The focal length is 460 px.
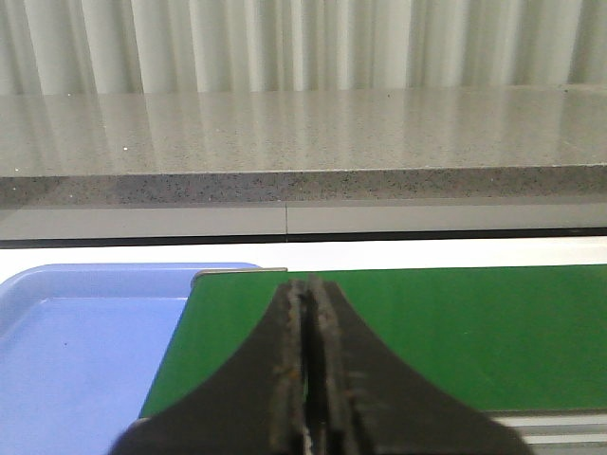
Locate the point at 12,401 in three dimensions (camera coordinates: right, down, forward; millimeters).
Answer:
(-219, 146, 351)

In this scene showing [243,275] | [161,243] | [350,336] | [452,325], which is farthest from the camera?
[161,243]

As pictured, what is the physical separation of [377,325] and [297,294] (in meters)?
0.226

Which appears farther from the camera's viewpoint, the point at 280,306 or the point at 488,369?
the point at 488,369

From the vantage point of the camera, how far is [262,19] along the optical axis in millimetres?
982

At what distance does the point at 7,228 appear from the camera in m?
0.582

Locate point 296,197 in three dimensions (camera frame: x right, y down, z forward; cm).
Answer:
(-0.9, -1.1, 55.6)

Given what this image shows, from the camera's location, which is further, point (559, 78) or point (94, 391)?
point (559, 78)

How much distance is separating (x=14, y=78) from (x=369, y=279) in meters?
1.017

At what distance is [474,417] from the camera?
60 millimetres

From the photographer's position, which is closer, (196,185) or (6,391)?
(6,391)

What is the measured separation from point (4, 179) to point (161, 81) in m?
0.540

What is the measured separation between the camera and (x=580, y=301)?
1.086ft

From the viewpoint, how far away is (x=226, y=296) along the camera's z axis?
1.158 ft

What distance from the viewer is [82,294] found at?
47.4cm

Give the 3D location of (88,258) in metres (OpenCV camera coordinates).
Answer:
(-0.256, 0.062, 0.557)

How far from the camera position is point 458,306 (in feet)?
1.091

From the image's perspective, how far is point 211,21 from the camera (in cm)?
98.2

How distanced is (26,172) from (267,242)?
30.0cm

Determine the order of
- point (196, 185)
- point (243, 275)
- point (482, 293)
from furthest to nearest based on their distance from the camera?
point (196, 185)
point (243, 275)
point (482, 293)

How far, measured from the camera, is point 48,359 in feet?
1.288

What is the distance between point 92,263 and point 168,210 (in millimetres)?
120

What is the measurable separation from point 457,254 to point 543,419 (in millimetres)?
292
